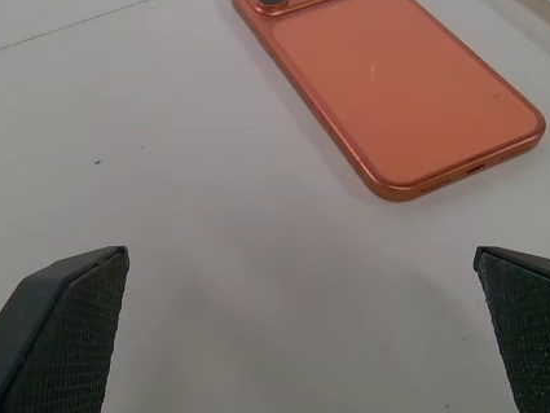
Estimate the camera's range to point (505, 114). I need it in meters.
0.193
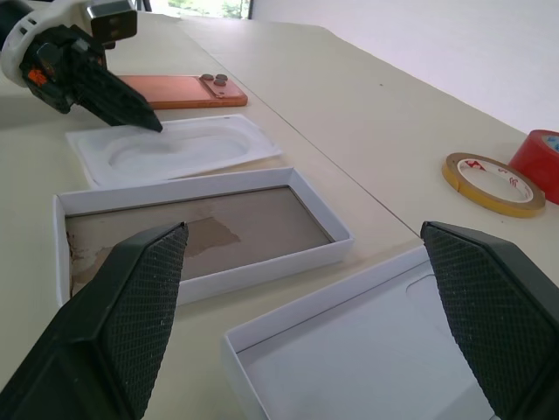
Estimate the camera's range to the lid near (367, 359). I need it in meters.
0.189
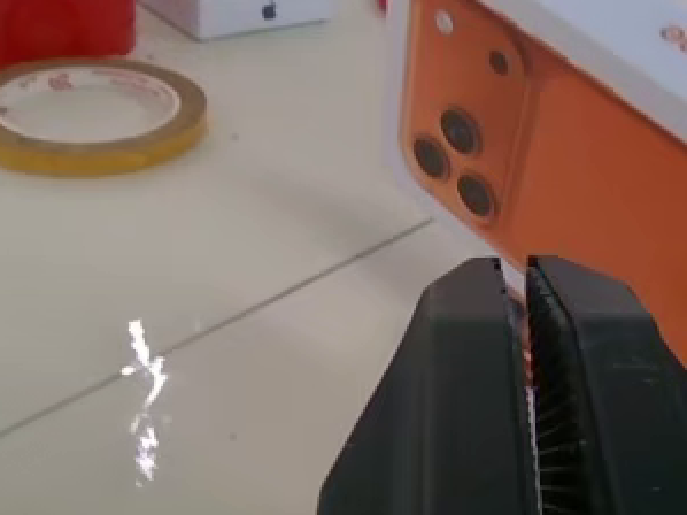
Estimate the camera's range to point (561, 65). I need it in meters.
0.202
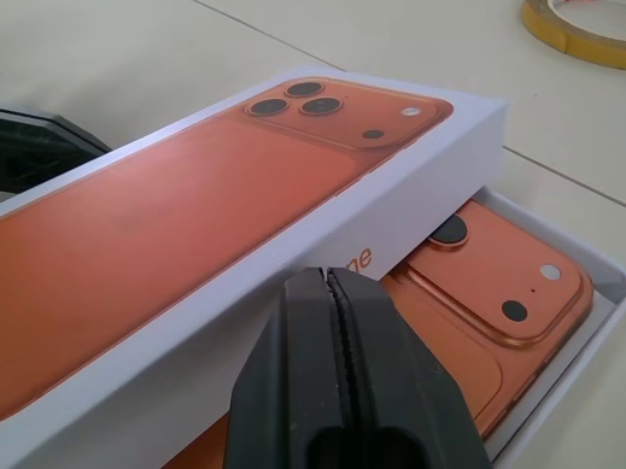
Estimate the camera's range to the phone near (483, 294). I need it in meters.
0.137
